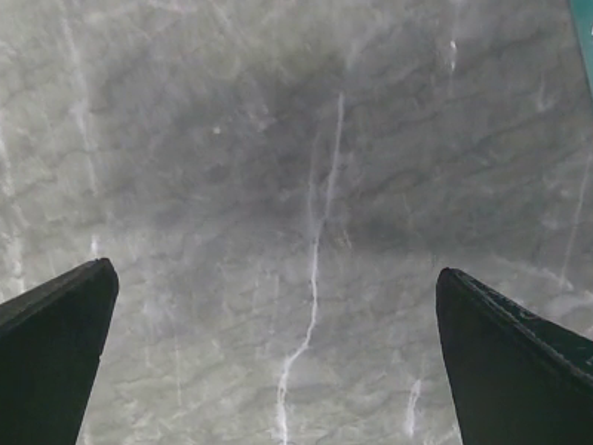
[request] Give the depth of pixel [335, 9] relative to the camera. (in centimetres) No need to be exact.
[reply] about 13 centimetres
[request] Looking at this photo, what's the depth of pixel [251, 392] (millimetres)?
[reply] about 203 millimetres
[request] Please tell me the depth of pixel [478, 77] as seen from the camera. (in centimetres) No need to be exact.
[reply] about 14 centimetres
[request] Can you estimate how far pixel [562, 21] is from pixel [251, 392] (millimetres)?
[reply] about 149 millimetres
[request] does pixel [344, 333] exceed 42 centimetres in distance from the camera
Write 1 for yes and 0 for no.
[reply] 0
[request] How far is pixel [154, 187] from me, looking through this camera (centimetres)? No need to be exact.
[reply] about 17 centimetres
